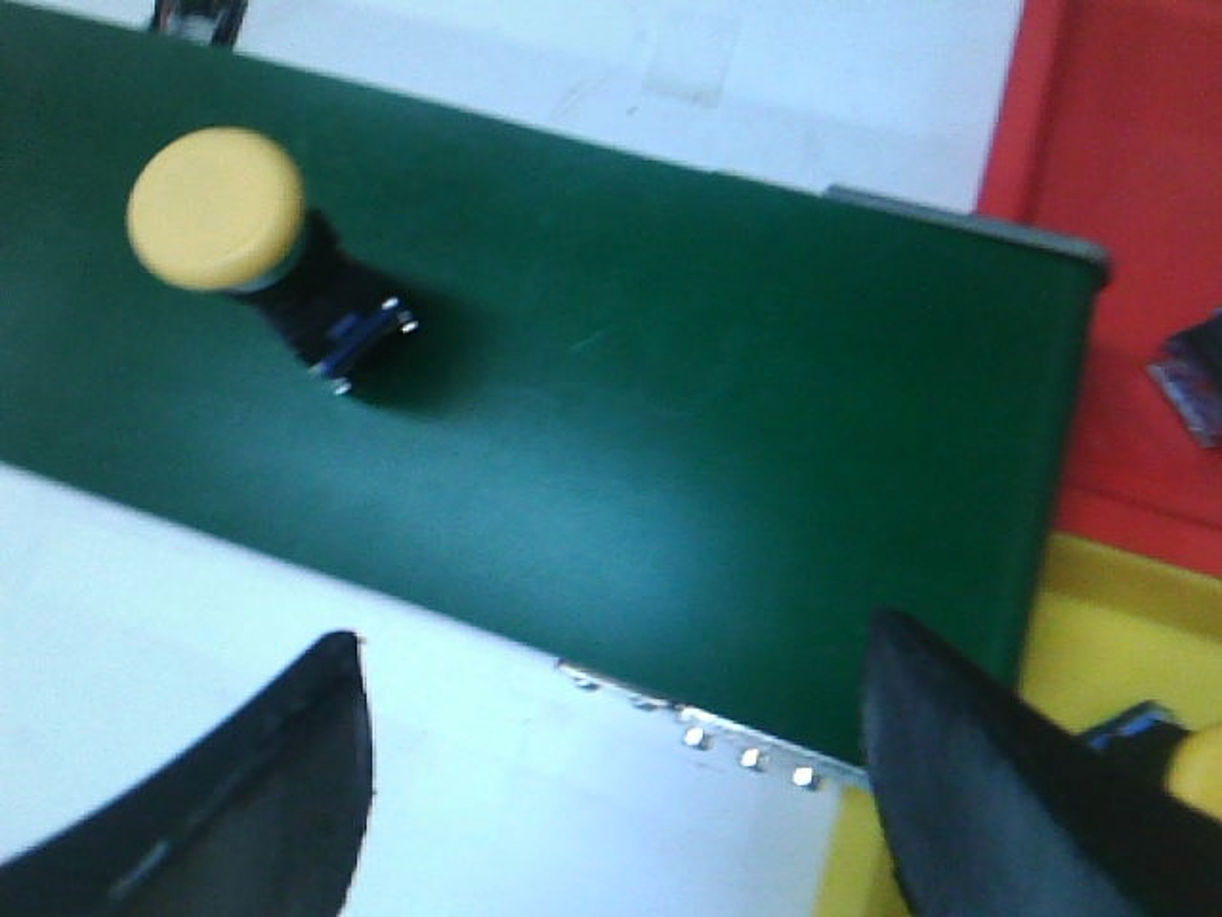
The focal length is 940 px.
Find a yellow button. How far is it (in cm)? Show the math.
Pixel: (218, 199)
Edge pixels: (128, 209), (304, 209)
Span in pixels = 304 - 128 = 176 px
Physical span: about 3.7 cm
Distance from the camera = focal length * physical span / span in pixels = 940 * 3.7 / 176 = 19.8 cm
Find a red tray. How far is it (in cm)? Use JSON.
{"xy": [1104, 157], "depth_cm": 33.6}
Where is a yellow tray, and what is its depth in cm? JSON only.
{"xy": [1127, 625], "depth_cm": 29.3}
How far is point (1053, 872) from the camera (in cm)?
7.0
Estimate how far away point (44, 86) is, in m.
0.30
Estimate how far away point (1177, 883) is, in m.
0.06
